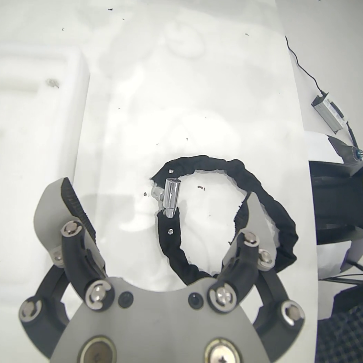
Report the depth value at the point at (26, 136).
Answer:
6.6 inches.
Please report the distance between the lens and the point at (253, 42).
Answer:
13.1 inches.
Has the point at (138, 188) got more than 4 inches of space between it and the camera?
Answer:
Yes.
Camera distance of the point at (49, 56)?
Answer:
7.2 inches.
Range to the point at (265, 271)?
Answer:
3.3 inches.
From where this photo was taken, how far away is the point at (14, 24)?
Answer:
8.2 inches.
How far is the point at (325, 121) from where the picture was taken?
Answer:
50.0 inches.
